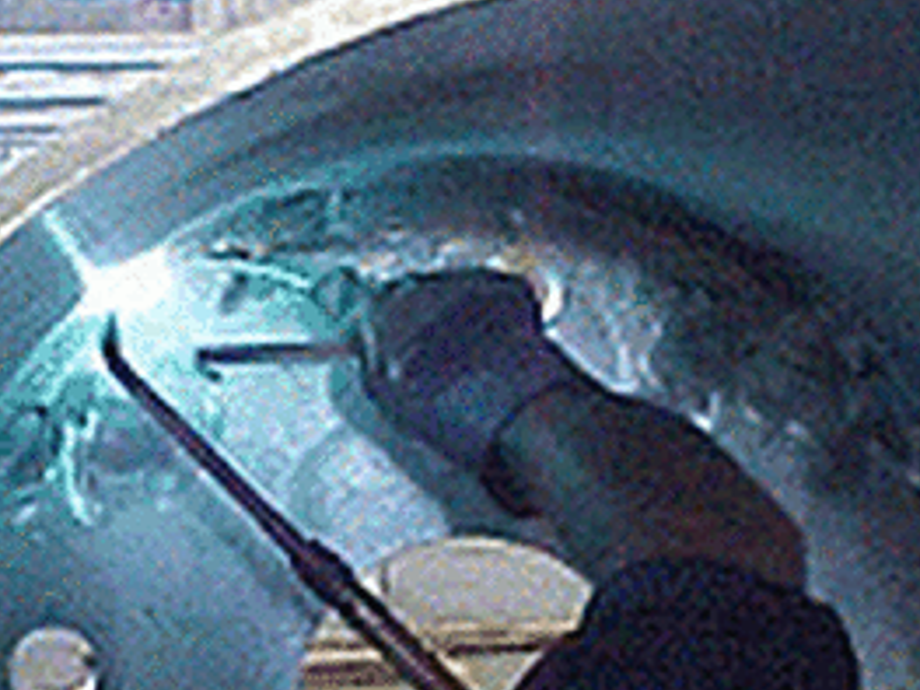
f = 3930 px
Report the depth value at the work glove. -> About 2.58 meters.
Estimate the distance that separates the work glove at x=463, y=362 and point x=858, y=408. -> About 0.28 meters.
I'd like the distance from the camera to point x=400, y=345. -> About 2.64 meters.
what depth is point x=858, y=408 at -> About 2.66 meters.
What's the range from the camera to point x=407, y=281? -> About 2.66 meters.
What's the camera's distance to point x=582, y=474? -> About 2.43 meters.
